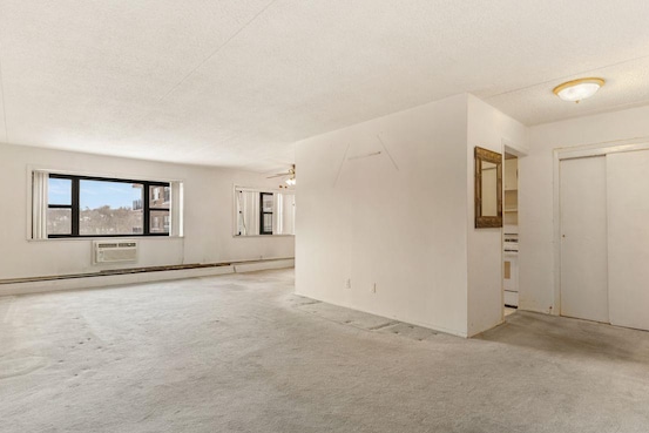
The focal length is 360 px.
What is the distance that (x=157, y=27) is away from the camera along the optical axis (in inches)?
99.5

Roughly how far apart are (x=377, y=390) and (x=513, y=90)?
316 centimetres

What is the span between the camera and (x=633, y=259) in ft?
13.6

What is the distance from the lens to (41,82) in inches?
140

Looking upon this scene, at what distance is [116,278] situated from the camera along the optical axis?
7.04 metres

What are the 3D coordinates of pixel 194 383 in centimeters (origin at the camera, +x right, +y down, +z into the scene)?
(-96, 123, 267)

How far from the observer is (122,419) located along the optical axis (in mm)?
2163

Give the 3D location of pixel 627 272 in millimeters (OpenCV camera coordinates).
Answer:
(3576, 666, 4167)

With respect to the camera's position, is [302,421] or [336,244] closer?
[302,421]

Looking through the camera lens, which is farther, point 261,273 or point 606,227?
point 261,273

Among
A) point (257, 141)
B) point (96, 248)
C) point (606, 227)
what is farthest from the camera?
point (96, 248)

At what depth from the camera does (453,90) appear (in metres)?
3.68

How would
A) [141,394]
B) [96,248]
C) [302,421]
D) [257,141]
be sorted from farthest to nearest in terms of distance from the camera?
[96,248] > [257,141] > [141,394] > [302,421]

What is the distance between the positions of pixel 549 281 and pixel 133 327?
5.19 meters

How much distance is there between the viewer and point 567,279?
4.63 metres

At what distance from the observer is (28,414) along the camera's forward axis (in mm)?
2225

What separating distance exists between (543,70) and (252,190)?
7.58 metres

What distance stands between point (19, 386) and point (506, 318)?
485 centimetres

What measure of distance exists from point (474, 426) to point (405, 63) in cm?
271

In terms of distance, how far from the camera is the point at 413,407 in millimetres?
2265

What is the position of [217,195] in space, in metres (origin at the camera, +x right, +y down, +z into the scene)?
(-2.61, -0.51, 8.95)

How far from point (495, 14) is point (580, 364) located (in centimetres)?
284

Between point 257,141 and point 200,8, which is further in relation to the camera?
point 257,141
